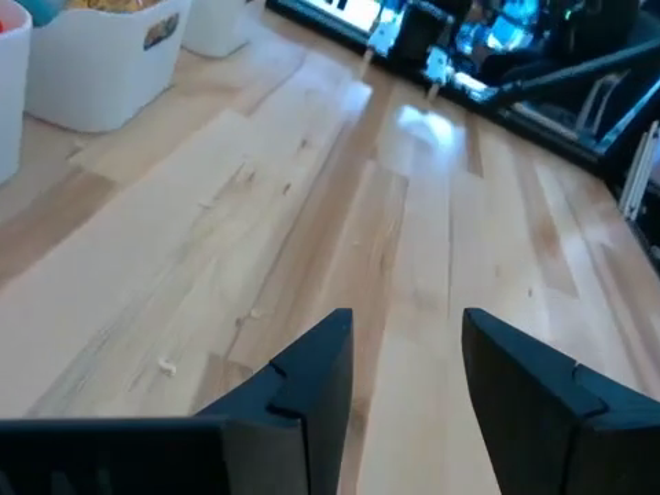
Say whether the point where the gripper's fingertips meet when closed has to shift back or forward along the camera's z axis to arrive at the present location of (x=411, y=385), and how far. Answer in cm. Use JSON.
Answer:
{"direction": "forward", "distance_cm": 13.4}

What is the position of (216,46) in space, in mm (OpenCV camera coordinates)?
(-113, -203, 458)

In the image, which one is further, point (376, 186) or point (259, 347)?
point (376, 186)

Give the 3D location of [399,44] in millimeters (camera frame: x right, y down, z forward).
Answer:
(104, -301, 655)

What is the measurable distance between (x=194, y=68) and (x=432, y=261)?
293 mm

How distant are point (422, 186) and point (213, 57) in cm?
25.1

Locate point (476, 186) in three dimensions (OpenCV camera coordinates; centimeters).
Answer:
(16.1, -6.7, 47.7)

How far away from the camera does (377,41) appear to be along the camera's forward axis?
0.661 m

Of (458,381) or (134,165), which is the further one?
(134,165)

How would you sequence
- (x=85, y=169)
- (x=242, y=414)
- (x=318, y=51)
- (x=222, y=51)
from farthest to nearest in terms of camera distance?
(x=318, y=51), (x=222, y=51), (x=85, y=169), (x=242, y=414)

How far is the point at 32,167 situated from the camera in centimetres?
26.6

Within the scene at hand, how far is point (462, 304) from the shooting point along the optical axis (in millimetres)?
312

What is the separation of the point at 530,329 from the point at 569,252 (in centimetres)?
16.7

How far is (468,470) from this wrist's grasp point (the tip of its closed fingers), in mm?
148

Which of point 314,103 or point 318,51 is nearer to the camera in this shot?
point 314,103

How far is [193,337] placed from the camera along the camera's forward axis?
219mm

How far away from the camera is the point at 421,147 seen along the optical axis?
19.57 inches

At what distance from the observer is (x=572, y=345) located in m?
0.322

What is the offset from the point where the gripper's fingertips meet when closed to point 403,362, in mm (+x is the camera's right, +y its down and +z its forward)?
(23, 46, 145)

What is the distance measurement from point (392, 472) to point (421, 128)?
430mm

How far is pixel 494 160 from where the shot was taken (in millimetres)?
560

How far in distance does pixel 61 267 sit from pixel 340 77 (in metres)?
0.437

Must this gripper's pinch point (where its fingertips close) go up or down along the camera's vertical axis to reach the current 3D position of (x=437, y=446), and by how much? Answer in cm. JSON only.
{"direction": "down", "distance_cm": 8.0}

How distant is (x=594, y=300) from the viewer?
386mm

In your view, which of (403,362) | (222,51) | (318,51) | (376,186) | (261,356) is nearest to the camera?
(261,356)

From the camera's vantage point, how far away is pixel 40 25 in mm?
254

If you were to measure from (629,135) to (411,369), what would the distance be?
2.190 ft
